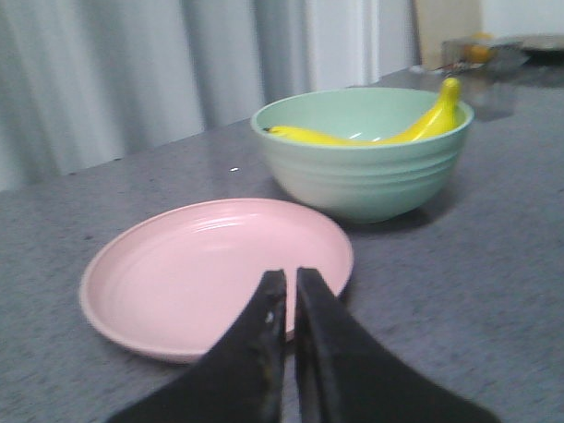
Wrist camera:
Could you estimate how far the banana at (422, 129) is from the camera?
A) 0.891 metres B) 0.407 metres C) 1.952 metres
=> B
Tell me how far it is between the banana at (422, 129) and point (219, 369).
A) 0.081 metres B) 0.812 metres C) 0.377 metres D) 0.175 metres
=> C
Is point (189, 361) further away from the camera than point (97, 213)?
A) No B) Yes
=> A
